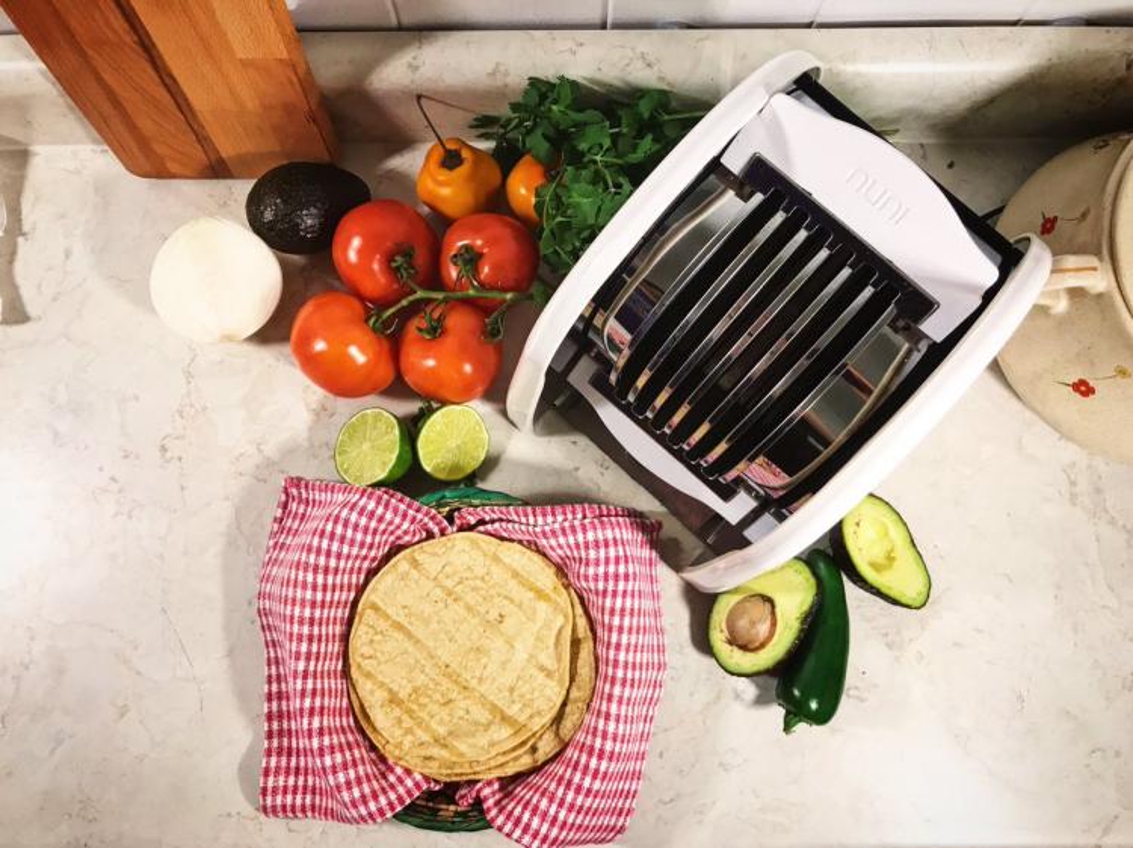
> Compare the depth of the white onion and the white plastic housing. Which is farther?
white onion
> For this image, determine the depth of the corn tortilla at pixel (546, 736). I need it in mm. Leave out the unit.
786
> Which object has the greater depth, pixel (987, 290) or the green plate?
green plate
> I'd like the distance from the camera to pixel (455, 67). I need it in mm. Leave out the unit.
805
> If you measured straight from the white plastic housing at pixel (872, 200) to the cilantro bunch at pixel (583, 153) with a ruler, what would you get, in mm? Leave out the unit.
195
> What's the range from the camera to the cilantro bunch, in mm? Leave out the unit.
760
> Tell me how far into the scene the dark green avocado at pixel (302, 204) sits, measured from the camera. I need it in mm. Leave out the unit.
818
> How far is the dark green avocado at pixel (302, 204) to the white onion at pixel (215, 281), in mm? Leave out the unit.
79
